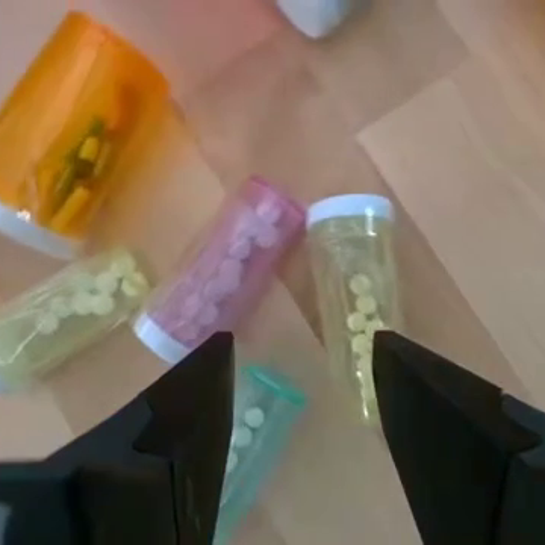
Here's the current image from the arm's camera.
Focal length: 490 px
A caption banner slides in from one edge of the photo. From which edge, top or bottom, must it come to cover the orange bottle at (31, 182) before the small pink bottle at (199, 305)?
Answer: Top.
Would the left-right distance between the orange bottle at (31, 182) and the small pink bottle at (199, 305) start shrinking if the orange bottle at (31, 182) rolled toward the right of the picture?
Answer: Yes.
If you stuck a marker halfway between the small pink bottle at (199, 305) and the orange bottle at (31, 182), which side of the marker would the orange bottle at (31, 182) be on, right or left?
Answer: Left.
